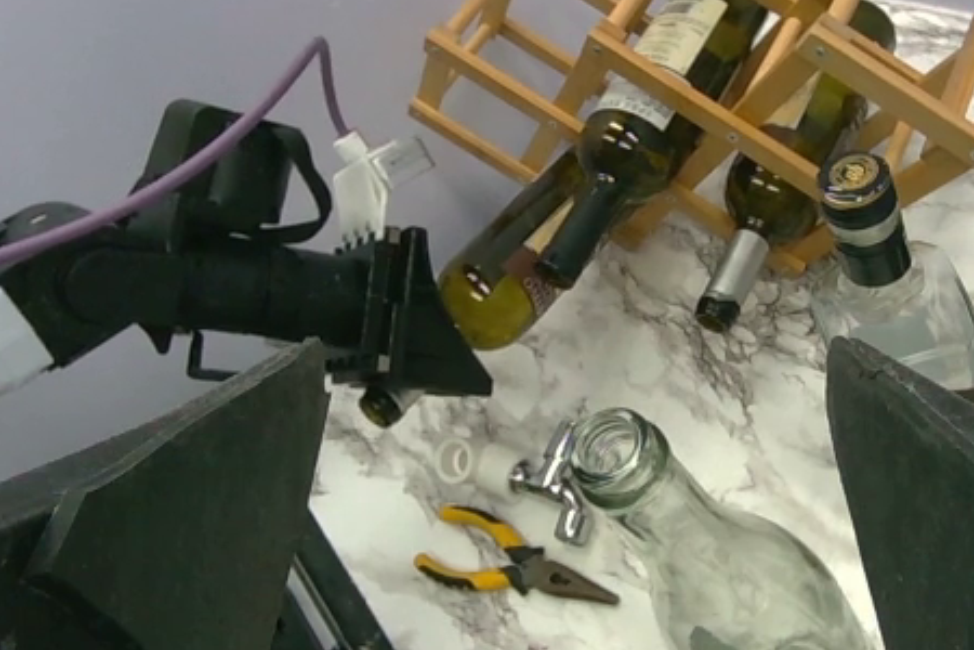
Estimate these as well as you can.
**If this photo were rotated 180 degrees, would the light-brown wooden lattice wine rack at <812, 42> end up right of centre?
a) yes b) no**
b

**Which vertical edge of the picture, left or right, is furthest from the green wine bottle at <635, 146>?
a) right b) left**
b

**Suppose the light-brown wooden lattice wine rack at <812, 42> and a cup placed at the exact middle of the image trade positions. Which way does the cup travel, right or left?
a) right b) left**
a

